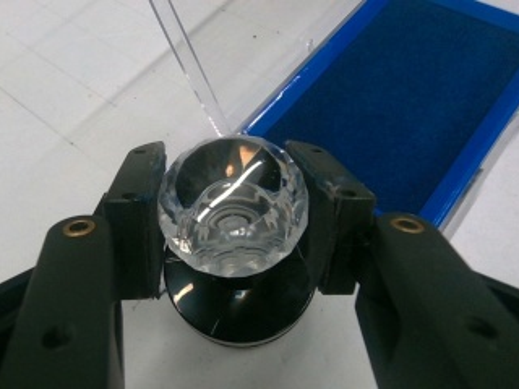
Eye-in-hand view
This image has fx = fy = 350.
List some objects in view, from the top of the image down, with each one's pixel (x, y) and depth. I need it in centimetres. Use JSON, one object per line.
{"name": "clear plastic strip", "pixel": [171, 25], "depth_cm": 21.0}
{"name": "black round base", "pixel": [260, 308], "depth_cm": 11.3}

